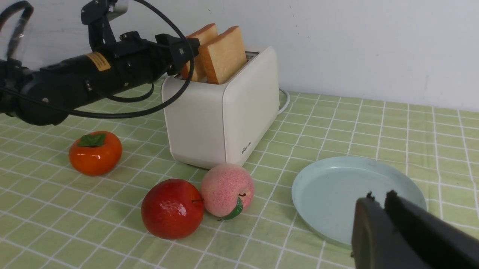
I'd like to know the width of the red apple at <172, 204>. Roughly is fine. 8 centimetres
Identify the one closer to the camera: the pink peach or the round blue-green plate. the pink peach
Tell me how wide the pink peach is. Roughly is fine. 8 centimetres
